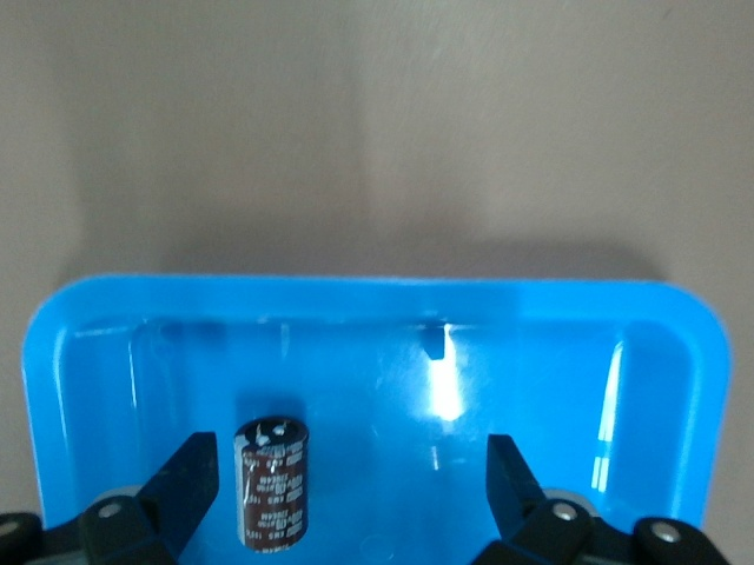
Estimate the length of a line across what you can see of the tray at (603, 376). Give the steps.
Physical size ≈ 26.1 cm
Edge pixels: (30, 417), (719, 427)
Size in the image = √((719 − 30)² + (427 − 417)²) = 689 px
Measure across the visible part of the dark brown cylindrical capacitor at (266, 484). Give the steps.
Physical size ≈ 2.7 cm
Edge pixels: (237, 484), (306, 484)
Size in the image = 306 − 237 = 69 px
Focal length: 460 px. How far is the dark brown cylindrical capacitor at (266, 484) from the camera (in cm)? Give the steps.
Distance = focal length × physical size / size in the image = 460 × 2.7 / 69 = 18.0 cm
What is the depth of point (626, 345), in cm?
19.8
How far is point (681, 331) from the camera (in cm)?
16.7
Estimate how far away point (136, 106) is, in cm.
17.6
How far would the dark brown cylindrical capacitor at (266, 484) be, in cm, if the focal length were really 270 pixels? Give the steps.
Distance = focal length × physical size / size in the image = 270 × 2.7 / 69 = 10.6 cm
